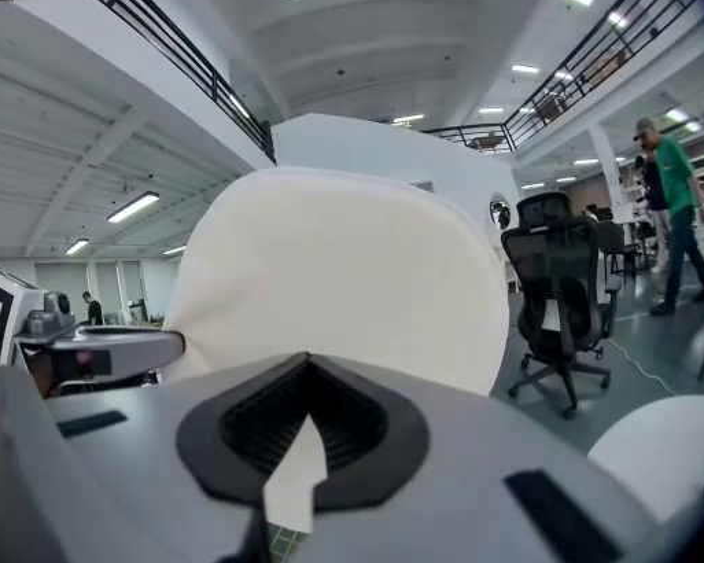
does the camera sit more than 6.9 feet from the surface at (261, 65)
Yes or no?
Yes.

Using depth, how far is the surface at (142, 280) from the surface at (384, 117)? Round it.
31 feet.

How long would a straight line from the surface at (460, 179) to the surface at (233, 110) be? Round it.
12 feet.

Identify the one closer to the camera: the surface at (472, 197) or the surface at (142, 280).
The surface at (472, 197).

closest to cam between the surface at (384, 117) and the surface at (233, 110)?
The surface at (233, 110).

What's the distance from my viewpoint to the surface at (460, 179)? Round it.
10 feet.

